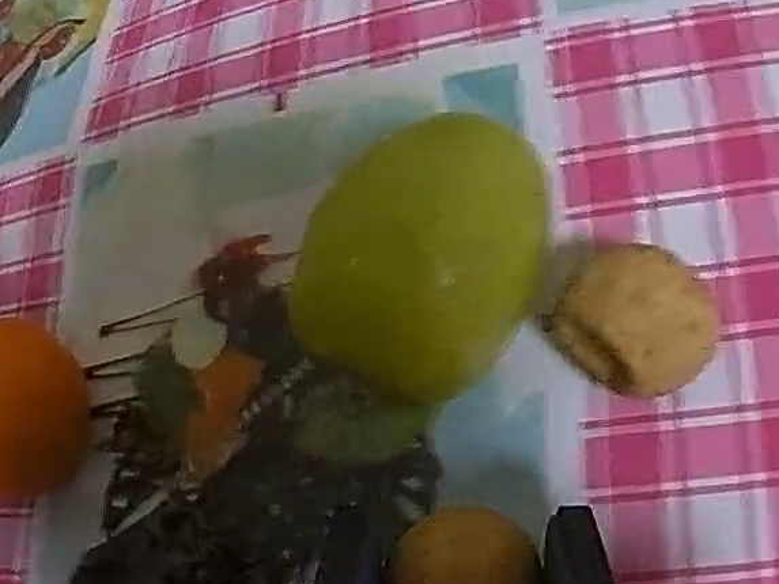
The green fruit @ (415, 283) is approximately thirty-six millimetres in width.
Judging by eye, the green fruit @ (415, 283) is one hundred twenty millimetres from the camera.
